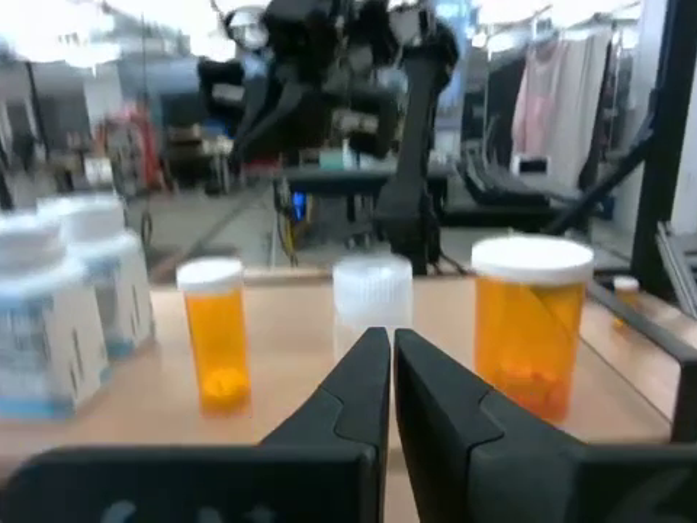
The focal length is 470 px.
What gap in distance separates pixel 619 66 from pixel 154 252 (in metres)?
4.027

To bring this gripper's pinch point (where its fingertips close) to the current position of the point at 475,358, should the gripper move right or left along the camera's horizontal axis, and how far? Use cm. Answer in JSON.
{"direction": "right", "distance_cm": 4.4}

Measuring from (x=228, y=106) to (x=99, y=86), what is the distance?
4.801 m

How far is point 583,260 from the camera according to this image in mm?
174

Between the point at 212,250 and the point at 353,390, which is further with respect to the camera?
the point at 212,250

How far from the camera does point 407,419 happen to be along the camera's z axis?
0.286 ft

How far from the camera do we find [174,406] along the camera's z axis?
0.665 ft

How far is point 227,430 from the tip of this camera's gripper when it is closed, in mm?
106

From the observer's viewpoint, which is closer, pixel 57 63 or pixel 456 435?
pixel 456 435

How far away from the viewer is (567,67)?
12.237 feet

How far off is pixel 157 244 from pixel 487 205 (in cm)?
342.6

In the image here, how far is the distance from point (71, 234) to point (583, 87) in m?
4.162

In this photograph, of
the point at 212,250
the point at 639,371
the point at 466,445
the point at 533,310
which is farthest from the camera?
the point at 212,250

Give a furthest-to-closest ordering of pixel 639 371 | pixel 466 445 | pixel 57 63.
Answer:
1. pixel 57 63
2. pixel 639 371
3. pixel 466 445

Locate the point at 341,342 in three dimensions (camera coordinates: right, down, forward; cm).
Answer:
(-0.3, 3.3, 19.1)

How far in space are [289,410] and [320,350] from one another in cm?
5.5

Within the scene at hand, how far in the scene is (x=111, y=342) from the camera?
24.5 cm

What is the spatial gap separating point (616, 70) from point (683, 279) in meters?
3.898

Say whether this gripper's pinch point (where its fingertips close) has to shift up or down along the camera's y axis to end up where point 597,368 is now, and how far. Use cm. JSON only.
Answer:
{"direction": "down", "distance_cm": 3.1}

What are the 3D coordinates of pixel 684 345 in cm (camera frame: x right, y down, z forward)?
(12.5, 3.1, 17.3)

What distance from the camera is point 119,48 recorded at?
444.1 centimetres

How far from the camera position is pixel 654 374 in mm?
218

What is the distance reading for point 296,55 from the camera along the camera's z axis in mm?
403

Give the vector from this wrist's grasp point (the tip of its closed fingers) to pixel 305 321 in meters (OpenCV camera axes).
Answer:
(-0.037, 0.017, 0.181)

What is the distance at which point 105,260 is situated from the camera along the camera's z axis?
9.29 inches

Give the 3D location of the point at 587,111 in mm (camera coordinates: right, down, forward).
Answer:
(1847, -1161, 3623)

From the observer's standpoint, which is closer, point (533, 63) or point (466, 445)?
point (466, 445)
